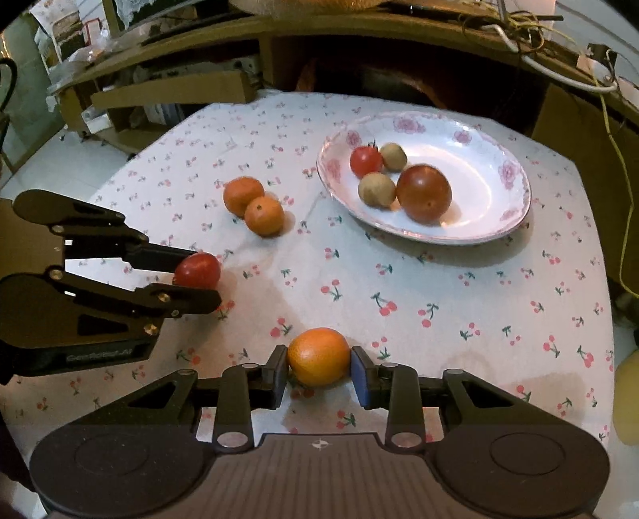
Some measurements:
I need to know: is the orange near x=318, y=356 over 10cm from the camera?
Yep
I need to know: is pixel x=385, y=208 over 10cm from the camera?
Yep
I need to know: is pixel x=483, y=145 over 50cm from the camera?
Nope
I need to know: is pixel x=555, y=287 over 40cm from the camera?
Nope
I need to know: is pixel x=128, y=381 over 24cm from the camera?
Nope
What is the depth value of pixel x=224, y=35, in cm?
Close to 30.3cm.
